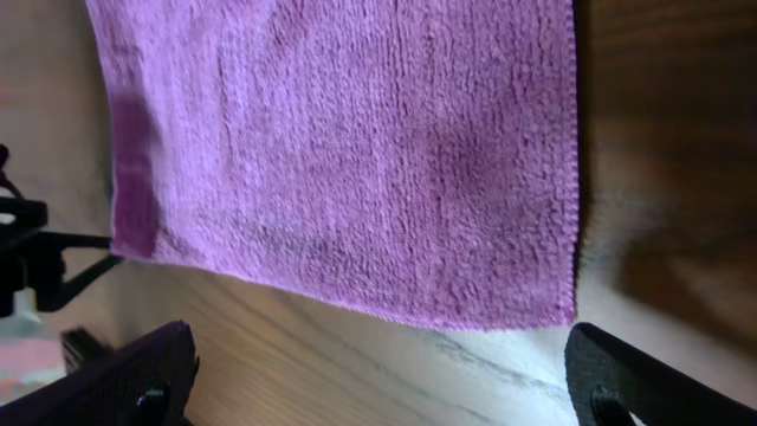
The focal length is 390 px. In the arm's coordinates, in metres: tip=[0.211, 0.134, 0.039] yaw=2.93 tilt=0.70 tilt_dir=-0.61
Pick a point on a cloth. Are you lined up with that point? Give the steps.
Cloth: at (345, 172)
Spot straight below the gripper: (455, 298)
Offset right in the picture ≈ -0.052 m
Offset up in the picture ≈ 0.040 m
Picture right, in the arm's axes = (cos(yaw), sin(yaw)) = (cos(2.93), sin(2.93)) = (-0.978, 0.210)
Picture up, in the arm's axes = (-sin(yaw), cos(yaw)) = (-0.210, -0.978)
Move = offset right · picture right + offset up · picture up = -0.052 · (-0.978, 0.210) + 0.040 · (-0.210, -0.978) = (0.042, -0.050) m
Target = tip + move = (0.211, 0.134) + (0.042, -0.050) = (0.253, 0.084) m
Length of the move = √(0.042² + (-0.050)²) = 0.065 m
Lined up (within 0.02 m)? 0.065 ≥ 0.02, so no
